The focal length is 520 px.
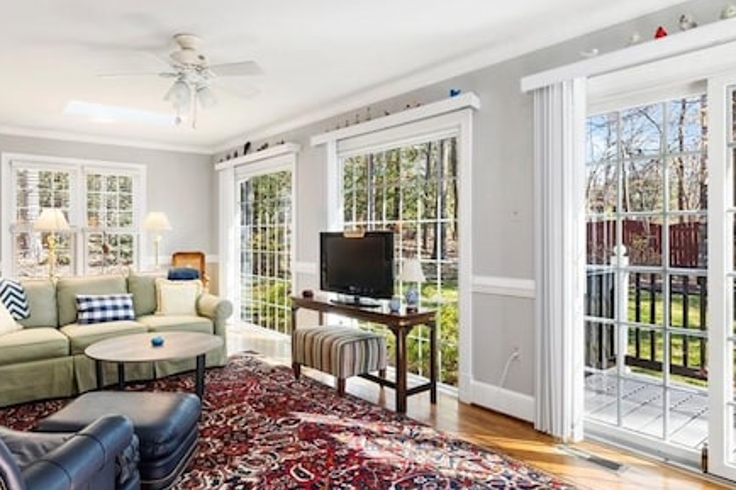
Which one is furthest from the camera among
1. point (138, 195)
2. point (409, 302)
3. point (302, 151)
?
point (138, 195)

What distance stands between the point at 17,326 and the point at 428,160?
143 inches

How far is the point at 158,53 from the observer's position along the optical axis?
3519 millimetres

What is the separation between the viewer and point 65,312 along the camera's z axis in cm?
435

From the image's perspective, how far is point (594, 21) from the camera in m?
3.19

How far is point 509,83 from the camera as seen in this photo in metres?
3.66

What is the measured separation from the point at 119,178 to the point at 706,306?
636cm

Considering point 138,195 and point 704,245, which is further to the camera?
point 138,195

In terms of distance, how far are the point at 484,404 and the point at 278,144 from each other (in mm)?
3508

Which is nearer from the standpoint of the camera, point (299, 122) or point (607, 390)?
point (607, 390)

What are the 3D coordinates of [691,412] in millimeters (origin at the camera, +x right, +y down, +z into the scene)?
(1827, 960, 3141)

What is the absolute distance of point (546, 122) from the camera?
3.36 meters

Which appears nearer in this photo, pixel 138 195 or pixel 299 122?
pixel 299 122

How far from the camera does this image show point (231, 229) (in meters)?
6.85

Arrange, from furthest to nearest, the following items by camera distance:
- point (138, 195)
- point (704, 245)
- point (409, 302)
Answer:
point (138, 195) > point (409, 302) > point (704, 245)

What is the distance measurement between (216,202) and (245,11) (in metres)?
4.59

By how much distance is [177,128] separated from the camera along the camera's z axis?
6003 mm

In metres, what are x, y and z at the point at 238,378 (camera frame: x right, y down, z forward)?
(-1.10, 1.13, 4.25)

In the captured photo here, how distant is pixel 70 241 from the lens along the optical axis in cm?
620

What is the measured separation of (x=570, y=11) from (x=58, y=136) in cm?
571

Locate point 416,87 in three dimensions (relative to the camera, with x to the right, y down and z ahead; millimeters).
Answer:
(375, -1288, 4275)

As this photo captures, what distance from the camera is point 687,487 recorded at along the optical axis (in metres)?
2.72

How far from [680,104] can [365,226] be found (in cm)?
261
